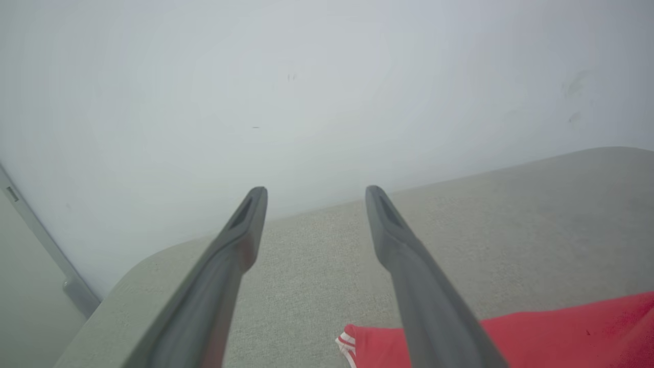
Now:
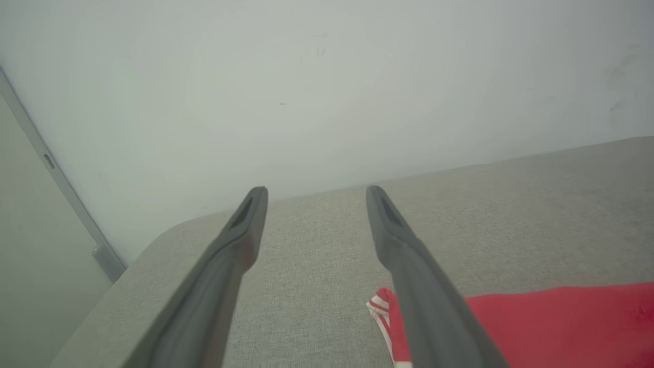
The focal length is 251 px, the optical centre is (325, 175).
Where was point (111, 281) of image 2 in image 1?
[85, 316]
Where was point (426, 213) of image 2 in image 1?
hidden
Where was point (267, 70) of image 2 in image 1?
[238, 96]
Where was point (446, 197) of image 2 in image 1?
[415, 219]
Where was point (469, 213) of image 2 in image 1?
[435, 236]
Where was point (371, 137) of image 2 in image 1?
[345, 157]
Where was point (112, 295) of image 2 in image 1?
[83, 338]
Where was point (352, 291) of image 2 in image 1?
[323, 324]
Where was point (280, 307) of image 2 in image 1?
[253, 346]
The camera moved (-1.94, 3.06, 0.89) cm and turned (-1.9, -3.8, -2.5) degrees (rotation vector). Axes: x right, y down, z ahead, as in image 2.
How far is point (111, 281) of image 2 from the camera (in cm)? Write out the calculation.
Same point in image 1: (85, 316)
Lens distortion: too large to triangulate
Depth by eye ≈ 72.0 cm
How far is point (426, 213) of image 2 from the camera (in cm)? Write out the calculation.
Same point in image 1: hidden, so can't triangulate
Depth by eye ≈ 35.8 cm
